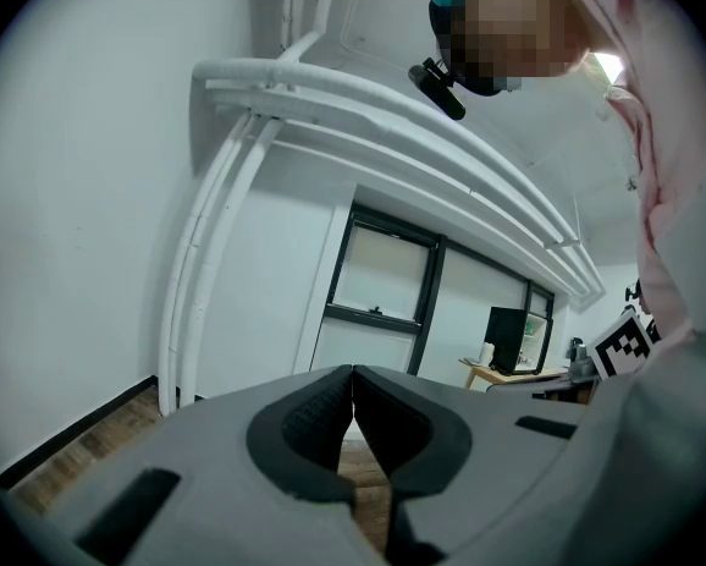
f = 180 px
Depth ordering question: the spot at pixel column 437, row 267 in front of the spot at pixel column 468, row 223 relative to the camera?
No
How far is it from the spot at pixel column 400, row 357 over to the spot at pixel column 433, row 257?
3.2 ft
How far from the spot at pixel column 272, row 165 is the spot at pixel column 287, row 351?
4.0 ft
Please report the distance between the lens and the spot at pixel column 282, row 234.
3.5 ft
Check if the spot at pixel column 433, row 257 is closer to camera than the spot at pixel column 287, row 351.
No
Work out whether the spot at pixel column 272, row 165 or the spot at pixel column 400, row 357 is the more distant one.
The spot at pixel column 400, row 357
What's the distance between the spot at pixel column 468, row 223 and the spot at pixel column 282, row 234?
4.8 ft
